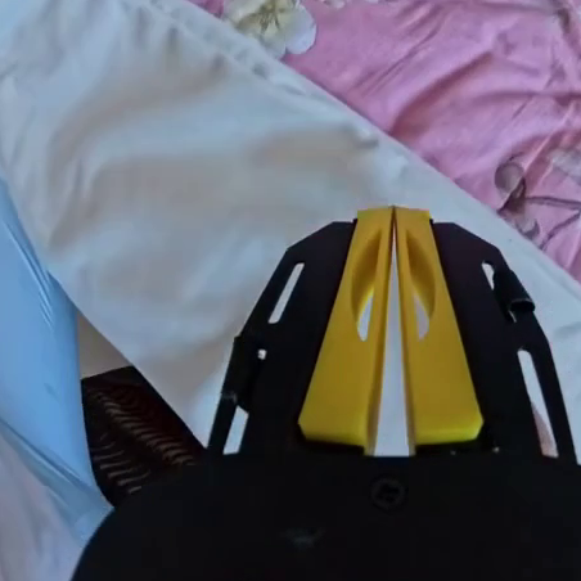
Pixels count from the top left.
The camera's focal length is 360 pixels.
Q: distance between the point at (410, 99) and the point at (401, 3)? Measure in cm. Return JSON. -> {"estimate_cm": 9.5}
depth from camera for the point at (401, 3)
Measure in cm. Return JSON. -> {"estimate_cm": 22.2}
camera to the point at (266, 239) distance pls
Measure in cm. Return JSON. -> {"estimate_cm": 24.8}
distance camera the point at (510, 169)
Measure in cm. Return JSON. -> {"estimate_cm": 22.0}
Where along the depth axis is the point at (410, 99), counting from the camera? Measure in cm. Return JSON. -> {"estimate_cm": 23.0}
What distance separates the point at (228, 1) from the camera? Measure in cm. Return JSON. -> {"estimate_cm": 25.7}
